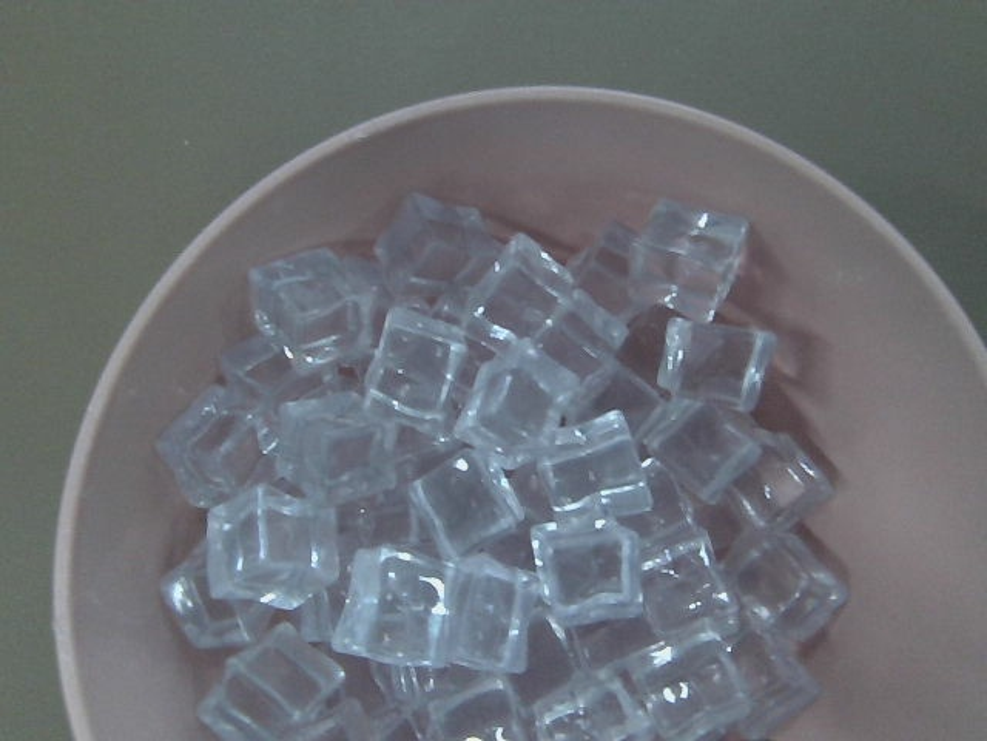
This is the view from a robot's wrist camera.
The ice near 272,554 is approximately 1.2 inches in width.
Width-wise, the cube near 588,562 comes in at 1.0 inches.
The vector from the ice near 272,554 to the cube near 588,562 has a length of 3.0 inches.
